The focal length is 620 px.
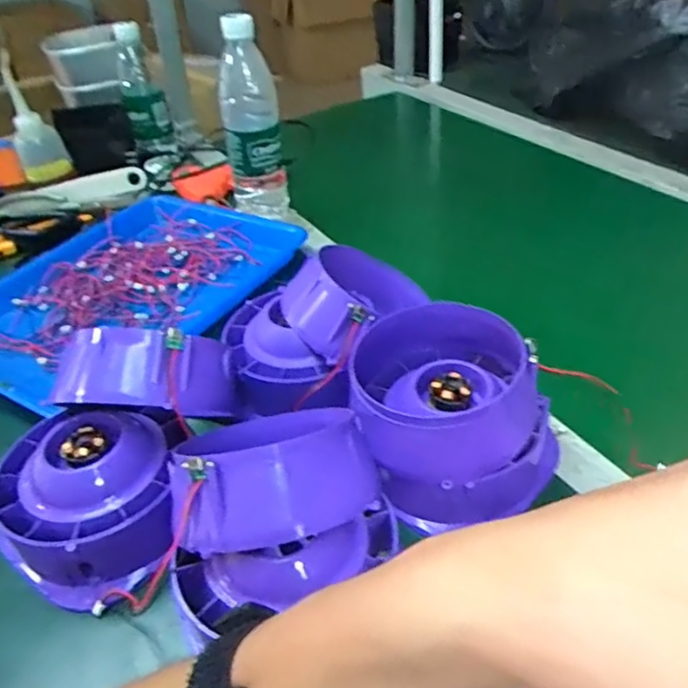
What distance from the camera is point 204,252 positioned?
701 millimetres

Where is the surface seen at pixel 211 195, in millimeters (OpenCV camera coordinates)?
(-168, -188, 790)

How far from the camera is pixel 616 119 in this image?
87.5 centimetres

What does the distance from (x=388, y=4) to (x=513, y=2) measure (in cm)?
26.6

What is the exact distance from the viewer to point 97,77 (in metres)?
0.995

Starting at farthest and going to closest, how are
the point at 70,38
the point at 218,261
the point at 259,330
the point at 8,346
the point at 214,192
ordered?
the point at 70,38 > the point at 214,192 > the point at 218,261 > the point at 8,346 > the point at 259,330

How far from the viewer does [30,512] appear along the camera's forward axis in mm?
407

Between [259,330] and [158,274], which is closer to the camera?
[259,330]

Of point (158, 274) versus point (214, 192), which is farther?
point (214, 192)

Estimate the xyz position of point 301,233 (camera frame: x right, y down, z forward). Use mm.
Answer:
(-46, -120, 674)

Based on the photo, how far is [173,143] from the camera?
3.213 feet

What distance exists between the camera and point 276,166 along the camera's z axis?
2.378ft

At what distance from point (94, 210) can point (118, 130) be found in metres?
0.156

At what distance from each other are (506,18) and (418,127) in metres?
0.296

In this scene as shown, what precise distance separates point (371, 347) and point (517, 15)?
1.055 metres

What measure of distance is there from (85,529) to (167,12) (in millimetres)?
785

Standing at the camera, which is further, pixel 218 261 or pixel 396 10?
pixel 396 10

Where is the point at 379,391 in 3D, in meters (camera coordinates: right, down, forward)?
(0.027, 0.035, 0.459)

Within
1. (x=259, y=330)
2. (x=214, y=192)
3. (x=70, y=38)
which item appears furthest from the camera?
(x=70, y=38)

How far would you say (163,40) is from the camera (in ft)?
2.910

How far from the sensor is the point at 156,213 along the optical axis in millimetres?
790

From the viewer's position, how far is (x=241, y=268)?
69.3cm
